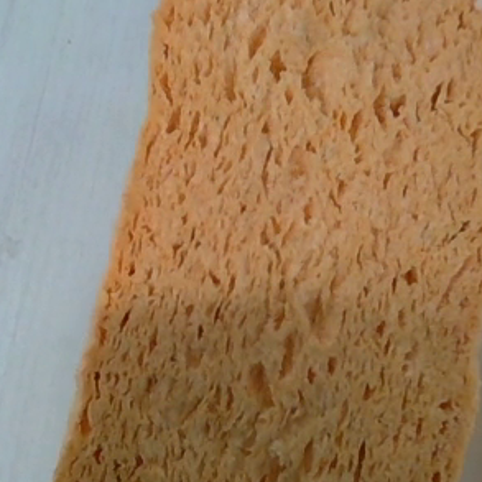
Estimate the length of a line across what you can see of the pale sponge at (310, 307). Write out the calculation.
Real span ≈ 4.3 cm
Edges: (111, 264), (477, 344)
Apparent span = √((477 − 111)² + (344 − 264)²) = 375 px
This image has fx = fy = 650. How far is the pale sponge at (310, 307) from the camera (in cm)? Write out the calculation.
Depth = focal length × real span / apparent span = 650 × 4.3 / 375 = 7.5 cm
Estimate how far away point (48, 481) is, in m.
0.131
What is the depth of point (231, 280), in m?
0.073
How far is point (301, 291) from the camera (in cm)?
7.3
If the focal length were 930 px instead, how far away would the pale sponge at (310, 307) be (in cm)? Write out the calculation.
Depth = focal length × real span / apparent span = 930 × 4.3 / 375 = 10.7 cm
